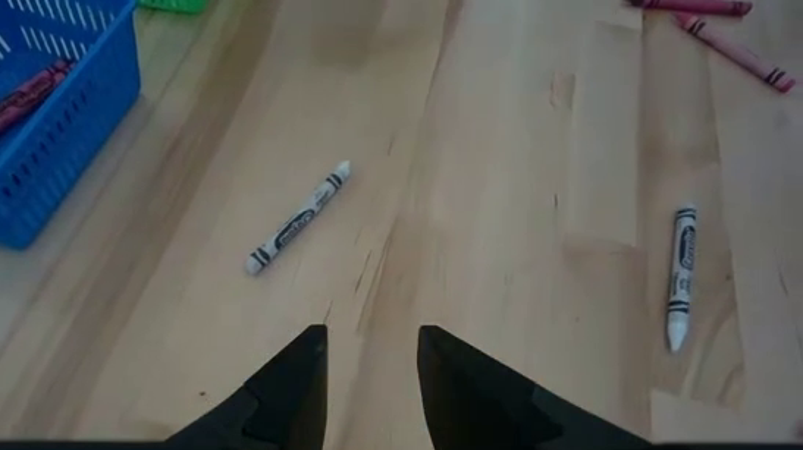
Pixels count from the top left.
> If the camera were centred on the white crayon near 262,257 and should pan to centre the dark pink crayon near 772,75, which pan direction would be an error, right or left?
Left.
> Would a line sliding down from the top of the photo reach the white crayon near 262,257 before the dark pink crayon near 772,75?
No.
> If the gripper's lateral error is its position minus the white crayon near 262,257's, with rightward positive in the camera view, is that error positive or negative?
Positive.
